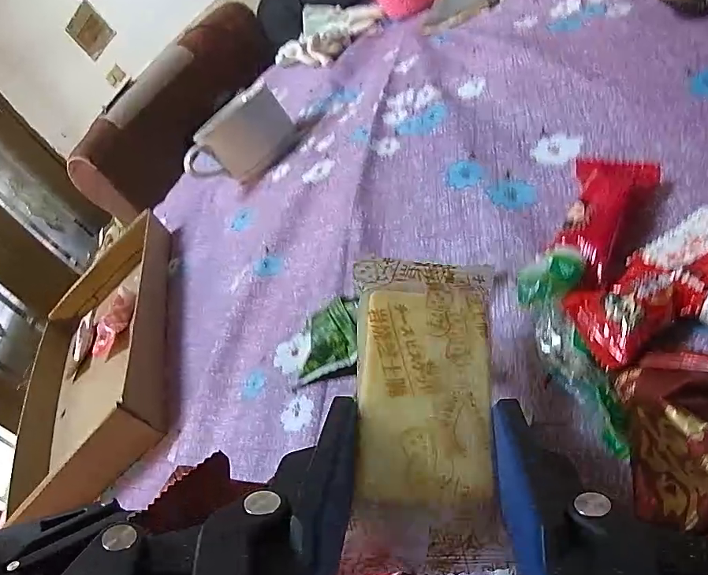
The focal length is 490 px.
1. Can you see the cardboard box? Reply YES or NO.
YES
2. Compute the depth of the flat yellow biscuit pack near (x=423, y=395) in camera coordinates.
roughly 119 millimeters
